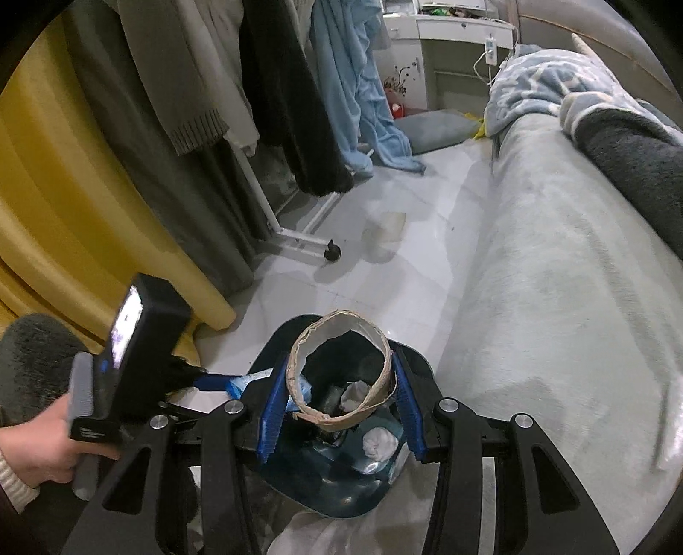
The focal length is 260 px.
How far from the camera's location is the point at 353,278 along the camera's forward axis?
717mm

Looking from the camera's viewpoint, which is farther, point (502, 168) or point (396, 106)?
point (396, 106)

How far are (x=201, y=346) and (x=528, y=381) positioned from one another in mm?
797

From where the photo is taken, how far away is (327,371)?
0.499 meters

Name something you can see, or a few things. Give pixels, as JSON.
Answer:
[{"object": "brown cardboard ring", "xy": [342, 376]}]

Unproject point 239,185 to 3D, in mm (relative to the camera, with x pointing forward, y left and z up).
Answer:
(659, 286, 289)

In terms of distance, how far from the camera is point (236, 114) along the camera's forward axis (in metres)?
0.338

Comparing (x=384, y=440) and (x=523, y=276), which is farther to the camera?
(x=384, y=440)

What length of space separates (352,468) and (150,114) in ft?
2.664

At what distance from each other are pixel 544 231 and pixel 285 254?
748mm

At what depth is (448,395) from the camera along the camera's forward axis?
184mm

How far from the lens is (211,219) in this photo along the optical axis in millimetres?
580

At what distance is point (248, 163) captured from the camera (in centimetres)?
59.7

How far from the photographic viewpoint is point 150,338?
108 millimetres

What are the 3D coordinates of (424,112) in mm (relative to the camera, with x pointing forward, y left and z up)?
(1177, -466, 978)

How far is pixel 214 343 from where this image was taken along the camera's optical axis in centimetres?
69.5

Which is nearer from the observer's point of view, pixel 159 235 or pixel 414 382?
pixel 414 382

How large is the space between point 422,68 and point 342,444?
5.269 ft
